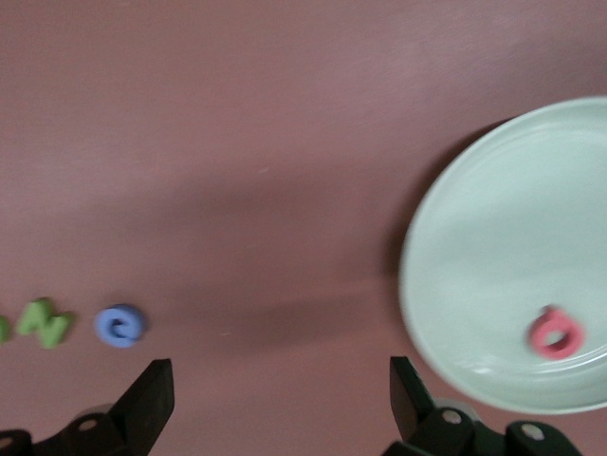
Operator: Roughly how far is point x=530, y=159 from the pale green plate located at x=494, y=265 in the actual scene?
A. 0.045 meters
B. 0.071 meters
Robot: B.
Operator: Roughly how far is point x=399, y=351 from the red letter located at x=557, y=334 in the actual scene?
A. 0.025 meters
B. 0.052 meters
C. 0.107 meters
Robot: C.
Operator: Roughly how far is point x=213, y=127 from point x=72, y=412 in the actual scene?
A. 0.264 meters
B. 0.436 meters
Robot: A.
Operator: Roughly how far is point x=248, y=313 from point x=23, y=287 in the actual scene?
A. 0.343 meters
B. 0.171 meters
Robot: B.
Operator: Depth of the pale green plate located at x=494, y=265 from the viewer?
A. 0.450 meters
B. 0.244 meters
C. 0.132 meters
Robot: B.
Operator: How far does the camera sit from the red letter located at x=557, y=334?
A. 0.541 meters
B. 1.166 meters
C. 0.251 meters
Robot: C.
